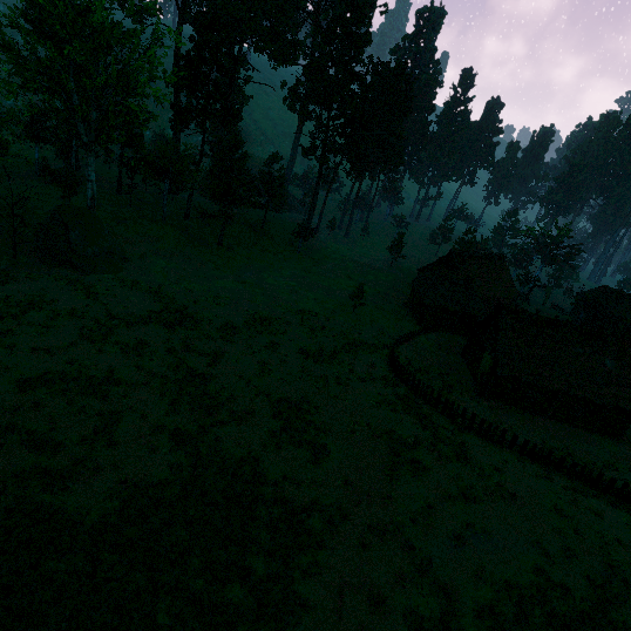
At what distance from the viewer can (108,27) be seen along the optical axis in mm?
28476

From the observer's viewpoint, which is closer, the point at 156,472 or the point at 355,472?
the point at 156,472

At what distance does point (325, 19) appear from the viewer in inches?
1969

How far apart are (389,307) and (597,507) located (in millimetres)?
29061

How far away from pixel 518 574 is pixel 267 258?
4215 centimetres

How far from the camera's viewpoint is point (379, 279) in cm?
5472

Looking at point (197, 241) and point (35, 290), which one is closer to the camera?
point (35, 290)

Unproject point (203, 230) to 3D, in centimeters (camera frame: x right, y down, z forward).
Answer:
(-1545, -1178, 5068)

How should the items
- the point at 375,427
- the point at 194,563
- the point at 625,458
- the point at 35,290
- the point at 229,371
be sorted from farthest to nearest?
the point at 625,458 → the point at 35,290 → the point at 229,371 → the point at 375,427 → the point at 194,563

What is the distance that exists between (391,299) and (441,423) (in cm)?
2644

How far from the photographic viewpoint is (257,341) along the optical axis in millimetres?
31544

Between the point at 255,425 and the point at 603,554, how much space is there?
1791 cm

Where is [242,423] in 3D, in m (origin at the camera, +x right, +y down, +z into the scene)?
(-4.24, 6.19, 21.91)

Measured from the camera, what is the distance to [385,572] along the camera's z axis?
1600 cm

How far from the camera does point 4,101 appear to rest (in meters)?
71.8

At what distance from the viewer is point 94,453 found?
17443 millimetres

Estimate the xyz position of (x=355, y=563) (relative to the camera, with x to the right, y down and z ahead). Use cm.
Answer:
(165, 1018, 1619)

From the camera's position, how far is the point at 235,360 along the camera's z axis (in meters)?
27.7

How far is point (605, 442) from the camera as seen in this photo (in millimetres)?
33173

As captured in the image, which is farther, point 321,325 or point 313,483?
point 321,325

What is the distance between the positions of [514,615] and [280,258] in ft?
145

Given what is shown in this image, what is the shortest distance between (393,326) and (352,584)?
28556mm

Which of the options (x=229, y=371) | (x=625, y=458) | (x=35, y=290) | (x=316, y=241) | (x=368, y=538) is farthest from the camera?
(x=316, y=241)
